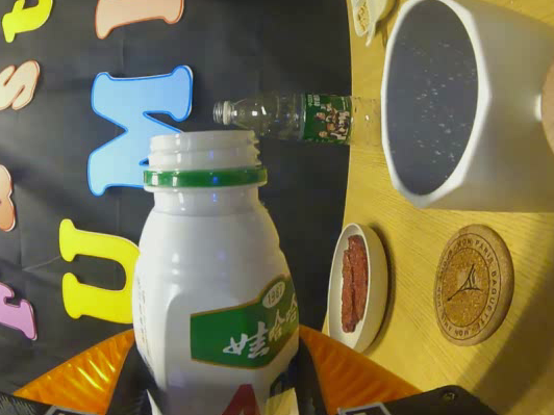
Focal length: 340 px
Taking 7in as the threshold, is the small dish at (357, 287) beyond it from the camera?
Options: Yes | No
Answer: Yes
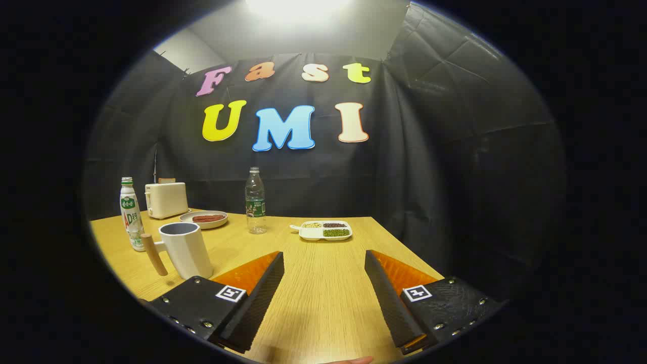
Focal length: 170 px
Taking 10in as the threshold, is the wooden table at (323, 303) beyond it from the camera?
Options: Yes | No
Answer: No
